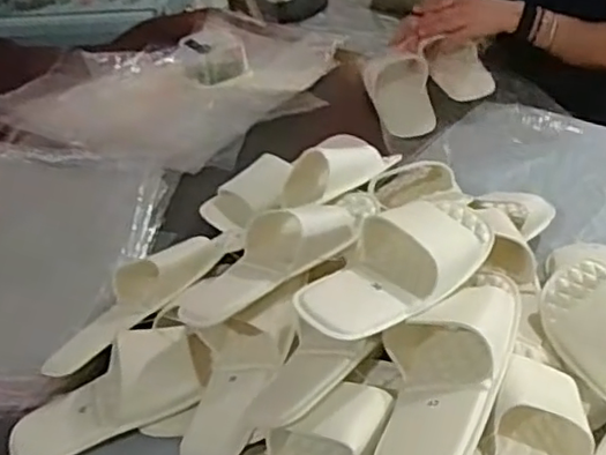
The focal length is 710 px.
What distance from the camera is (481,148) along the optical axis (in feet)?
3.461

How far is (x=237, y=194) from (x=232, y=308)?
1.067ft

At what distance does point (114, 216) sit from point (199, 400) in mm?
355

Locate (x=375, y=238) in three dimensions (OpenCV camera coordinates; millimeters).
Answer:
(72, 12, 675)

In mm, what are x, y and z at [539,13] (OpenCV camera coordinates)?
(394, -349, 1170)

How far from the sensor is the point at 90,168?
1081 millimetres

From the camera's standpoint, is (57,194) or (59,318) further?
(57,194)

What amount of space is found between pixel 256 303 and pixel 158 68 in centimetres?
79.0

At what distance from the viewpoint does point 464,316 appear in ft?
1.982

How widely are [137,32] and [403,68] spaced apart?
57.2cm

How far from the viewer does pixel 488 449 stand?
1.810ft

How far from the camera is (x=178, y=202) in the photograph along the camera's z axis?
1.064 meters

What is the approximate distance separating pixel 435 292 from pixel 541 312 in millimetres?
133

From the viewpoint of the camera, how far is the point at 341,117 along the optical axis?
4.079 ft

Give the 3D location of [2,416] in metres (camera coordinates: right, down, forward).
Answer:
(-0.321, 0.208, 0.791)

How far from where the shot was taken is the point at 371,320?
615 mm

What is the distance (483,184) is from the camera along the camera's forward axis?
3.279 ft

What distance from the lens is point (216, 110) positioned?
1100 millimetres

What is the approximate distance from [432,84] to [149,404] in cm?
73.4
